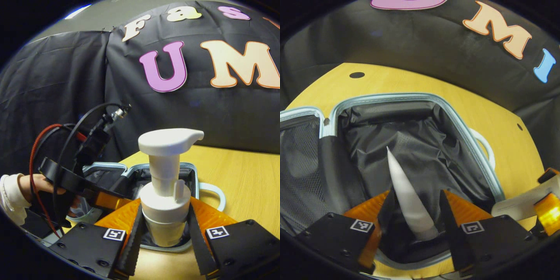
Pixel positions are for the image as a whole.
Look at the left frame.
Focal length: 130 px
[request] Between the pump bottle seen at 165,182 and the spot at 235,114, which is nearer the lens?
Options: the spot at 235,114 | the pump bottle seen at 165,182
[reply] the pump bottle seen at 165,182
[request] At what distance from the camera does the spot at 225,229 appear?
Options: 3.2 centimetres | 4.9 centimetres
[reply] 4.9 centimetres
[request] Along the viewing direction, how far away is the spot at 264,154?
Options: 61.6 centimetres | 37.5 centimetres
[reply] 37.5 centimetres
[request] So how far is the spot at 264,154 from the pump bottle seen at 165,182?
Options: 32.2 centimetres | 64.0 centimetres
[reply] 64.0 centimetres
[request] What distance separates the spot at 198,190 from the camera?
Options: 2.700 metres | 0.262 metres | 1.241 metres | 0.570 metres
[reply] 0.262 metres
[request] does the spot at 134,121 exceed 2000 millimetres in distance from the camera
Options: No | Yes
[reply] No
